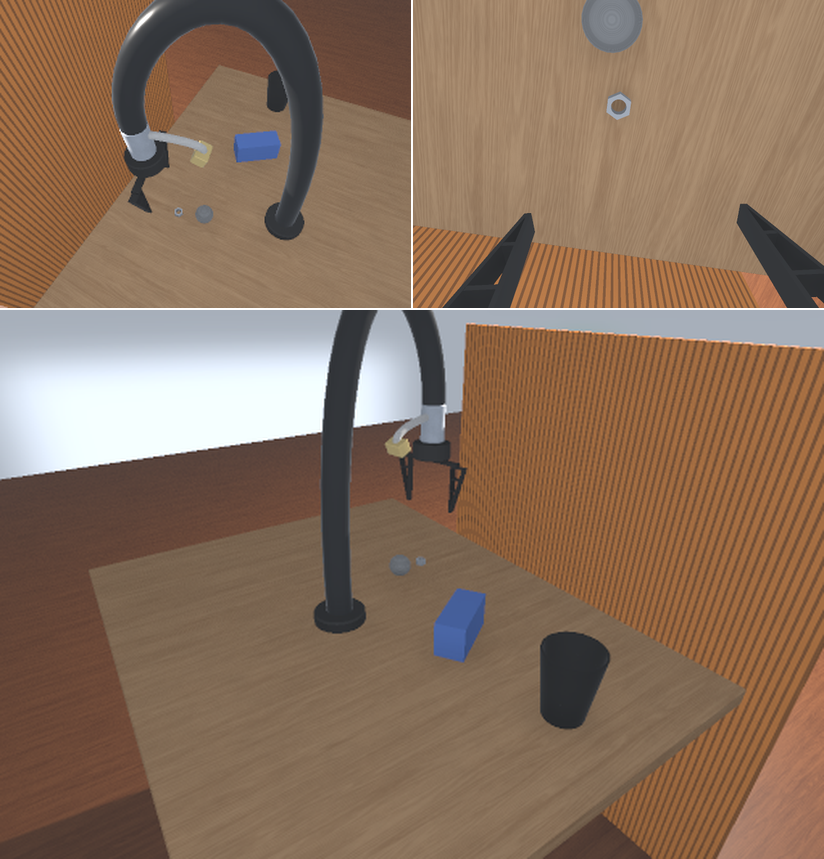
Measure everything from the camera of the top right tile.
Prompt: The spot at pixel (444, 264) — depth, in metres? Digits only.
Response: 0.553

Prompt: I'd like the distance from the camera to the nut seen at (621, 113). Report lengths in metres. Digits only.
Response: 0.245

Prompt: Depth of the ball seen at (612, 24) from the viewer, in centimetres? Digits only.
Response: 18.5

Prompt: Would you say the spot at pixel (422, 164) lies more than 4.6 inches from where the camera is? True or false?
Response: true

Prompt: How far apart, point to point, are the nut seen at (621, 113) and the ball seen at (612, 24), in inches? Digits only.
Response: 3.0

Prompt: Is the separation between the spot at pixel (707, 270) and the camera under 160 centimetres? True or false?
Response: true

